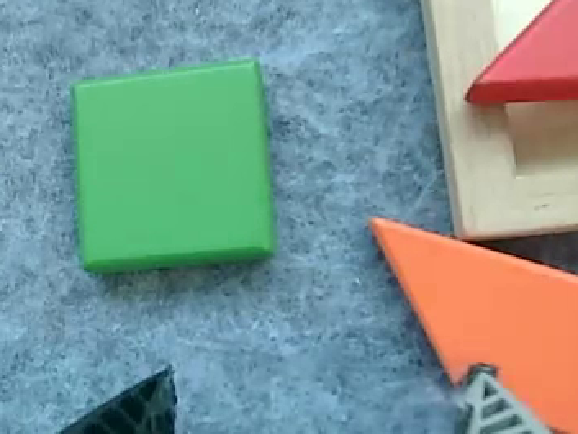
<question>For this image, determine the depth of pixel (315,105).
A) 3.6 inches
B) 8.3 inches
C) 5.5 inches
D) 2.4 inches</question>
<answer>C) 5.5 inches</answer>
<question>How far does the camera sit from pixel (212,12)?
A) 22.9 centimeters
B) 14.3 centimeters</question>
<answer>B) 14.3 centimeters</answer>
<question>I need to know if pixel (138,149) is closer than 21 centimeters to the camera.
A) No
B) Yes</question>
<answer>B) Yes</answer>
